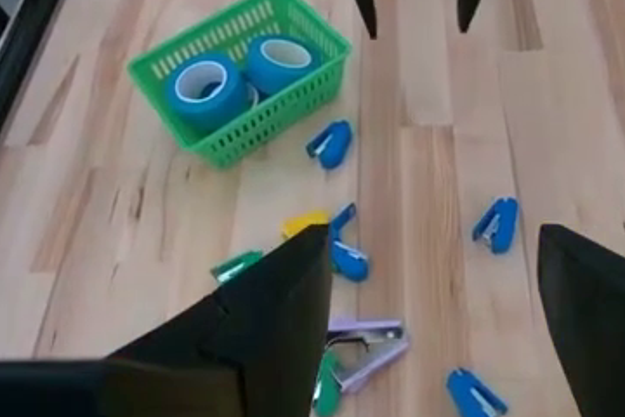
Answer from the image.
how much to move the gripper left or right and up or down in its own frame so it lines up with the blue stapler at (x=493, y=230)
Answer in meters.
Aligning the claw with the blue stapler at (x=493, y=230) in the tool frame takes 0.066 meters to the right and 0.138 meters down.
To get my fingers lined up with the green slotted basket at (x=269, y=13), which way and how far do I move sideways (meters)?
0.117 meters to the left to line up with the green slotted basket at (x=269, y=13).
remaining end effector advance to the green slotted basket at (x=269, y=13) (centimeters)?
Looks like 42.1 centimeters.
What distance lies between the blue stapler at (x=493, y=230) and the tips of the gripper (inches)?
Roughly 12.1 inches.
